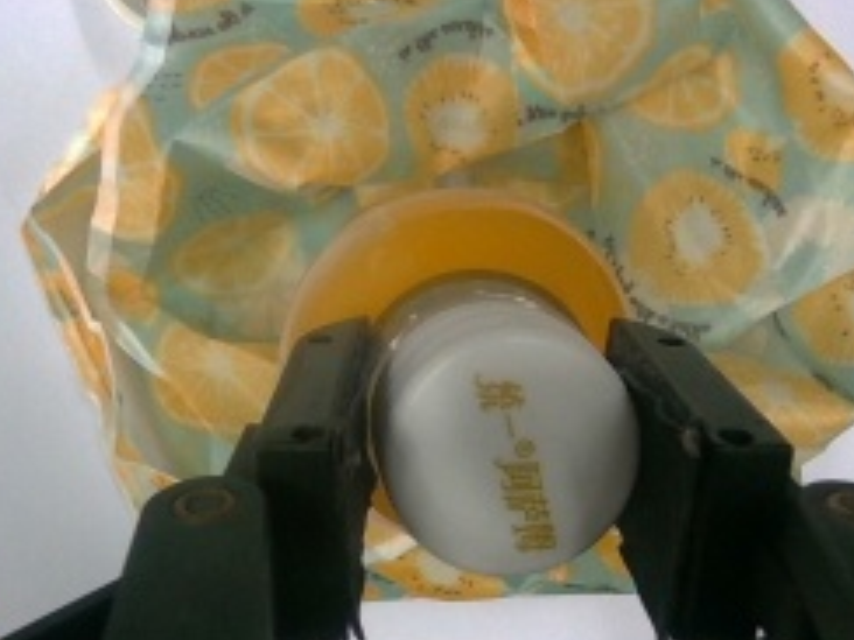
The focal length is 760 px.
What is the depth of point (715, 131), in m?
0.265
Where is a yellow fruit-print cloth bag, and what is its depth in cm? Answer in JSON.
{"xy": [607, 78], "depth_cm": 24.8}
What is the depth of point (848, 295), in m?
0.250
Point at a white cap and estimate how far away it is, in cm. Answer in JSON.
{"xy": [502, 414], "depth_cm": 8.6}
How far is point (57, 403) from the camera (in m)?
0.305
